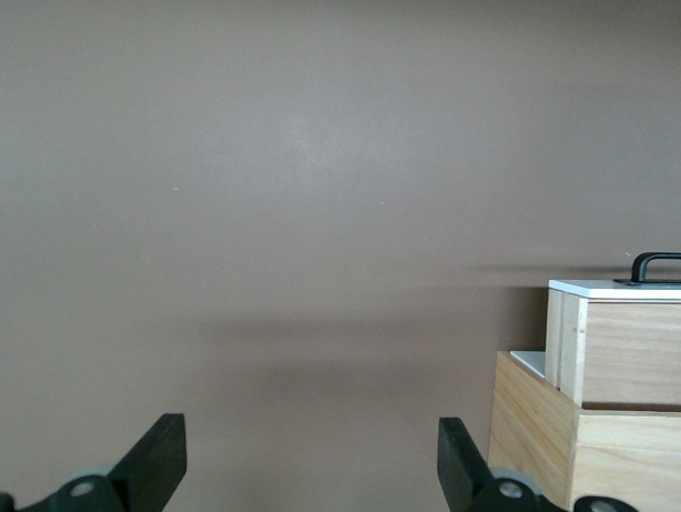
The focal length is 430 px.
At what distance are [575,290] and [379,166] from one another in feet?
0.93

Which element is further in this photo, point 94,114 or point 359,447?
point 359,447

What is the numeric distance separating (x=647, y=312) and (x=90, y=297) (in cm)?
67.7

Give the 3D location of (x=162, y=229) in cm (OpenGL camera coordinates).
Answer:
(-24.1, 3.6, -58.2)

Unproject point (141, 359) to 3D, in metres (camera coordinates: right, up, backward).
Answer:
(-0.279, -0.145, -0.597)

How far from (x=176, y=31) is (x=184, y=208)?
22.8cm

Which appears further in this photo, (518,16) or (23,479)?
(23,479)

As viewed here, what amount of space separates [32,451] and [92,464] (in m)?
0.09

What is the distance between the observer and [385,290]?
1.966 feet

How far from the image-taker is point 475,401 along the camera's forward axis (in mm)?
620

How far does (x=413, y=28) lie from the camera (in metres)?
0.56

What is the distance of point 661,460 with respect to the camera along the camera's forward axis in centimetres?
40.7

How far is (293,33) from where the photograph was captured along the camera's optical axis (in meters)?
0.56

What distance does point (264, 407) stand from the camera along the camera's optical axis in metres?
0.61

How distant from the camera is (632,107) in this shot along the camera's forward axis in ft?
1.93

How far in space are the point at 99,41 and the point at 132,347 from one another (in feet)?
1.33

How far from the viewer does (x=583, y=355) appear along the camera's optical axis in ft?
1.43

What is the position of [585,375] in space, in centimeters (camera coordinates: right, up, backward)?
(25.2, -12.4, -43.8)

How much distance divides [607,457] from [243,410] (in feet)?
1.46

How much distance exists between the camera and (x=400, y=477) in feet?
2.06
